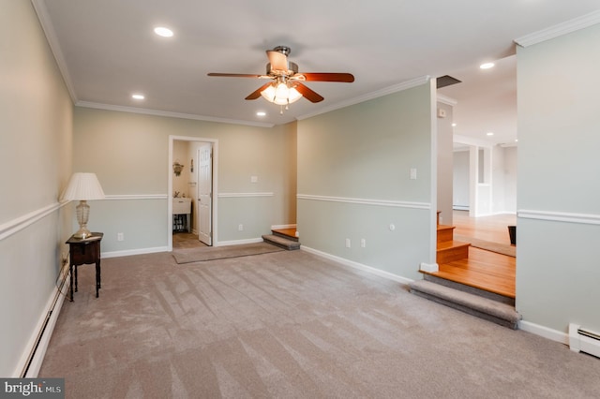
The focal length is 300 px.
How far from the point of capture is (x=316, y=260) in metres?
4.92

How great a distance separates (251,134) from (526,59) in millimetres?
4742

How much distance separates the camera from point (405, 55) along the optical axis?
2990 millimetres

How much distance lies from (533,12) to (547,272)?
2.03 m

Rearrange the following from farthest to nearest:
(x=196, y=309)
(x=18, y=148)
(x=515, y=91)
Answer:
1. (x=515, y=91)
2. (x=196, y=309)
3. (x=18, y=148)

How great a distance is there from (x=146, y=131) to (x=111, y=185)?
1097mm

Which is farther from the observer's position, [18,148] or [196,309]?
[196,309]

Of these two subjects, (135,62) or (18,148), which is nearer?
(18,148)

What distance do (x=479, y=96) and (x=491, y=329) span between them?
3.56 m

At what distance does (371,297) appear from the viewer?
334cm

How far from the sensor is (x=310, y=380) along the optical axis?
1.91 m

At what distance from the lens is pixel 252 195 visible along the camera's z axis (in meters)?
6.35

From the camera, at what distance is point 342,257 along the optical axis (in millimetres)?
4766

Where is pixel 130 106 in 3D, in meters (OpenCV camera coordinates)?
(-2.80, -1.54, 4.98)

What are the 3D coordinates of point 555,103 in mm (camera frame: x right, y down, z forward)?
(2085, -784, 2457)

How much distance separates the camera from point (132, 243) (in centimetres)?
517

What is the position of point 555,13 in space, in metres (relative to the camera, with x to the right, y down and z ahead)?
(1.89, -1.38, 2.22)

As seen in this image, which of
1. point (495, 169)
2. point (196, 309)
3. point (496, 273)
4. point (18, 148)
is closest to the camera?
point (18, 148)

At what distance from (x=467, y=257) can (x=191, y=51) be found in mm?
4305

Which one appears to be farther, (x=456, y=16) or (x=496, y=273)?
(x=496, y=273)

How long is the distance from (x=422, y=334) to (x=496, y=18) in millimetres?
2562

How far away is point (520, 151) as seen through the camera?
8.66 feet

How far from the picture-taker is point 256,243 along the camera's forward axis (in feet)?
20.7
